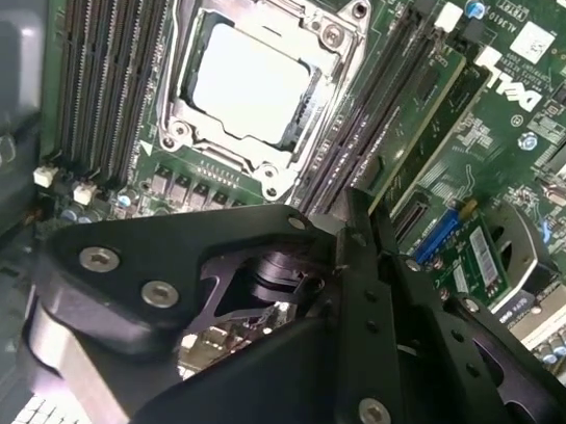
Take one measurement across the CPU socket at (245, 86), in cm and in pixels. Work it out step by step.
Real size ≈ 7.9 cm
Opposite edges: (164, 73), (339, 102)
Size in the image = √((339 - 164)² + (102 - 73)²) = 177 px
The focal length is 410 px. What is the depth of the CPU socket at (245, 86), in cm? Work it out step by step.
Depth = focal length · real size / size in the image = 410 · 7.9 / 177 = 18.3 cm
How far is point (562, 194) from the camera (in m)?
0.198
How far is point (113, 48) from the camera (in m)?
0.179
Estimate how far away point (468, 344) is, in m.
0.095
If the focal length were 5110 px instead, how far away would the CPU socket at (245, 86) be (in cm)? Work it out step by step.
Depth = focal length · real size / size in the image = 5110 · 7.9 / 177 = 228.1 cm
